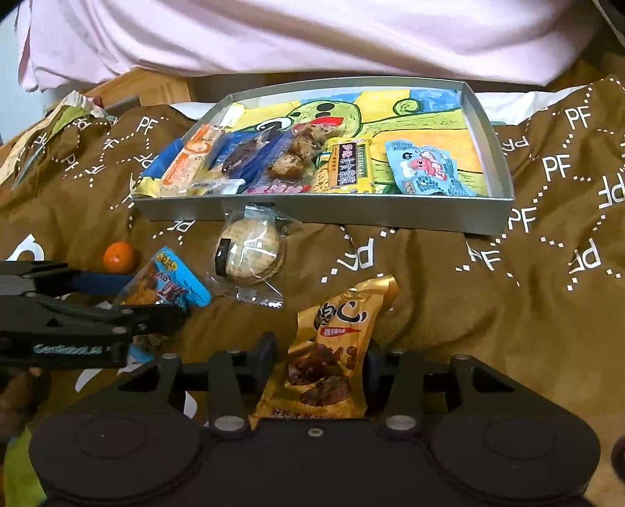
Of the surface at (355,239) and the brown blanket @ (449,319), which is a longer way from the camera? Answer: The surface at (355,239) is further.
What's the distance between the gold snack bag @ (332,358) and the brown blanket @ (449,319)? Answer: Around 69 millimetres, point to point.
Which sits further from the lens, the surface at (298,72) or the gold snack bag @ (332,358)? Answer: The surface at (298,72) is more distant.
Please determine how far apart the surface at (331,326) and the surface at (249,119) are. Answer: Around 362 millimetres, point to point.
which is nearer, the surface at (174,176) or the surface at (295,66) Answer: The closer one is the surface at (174,176).
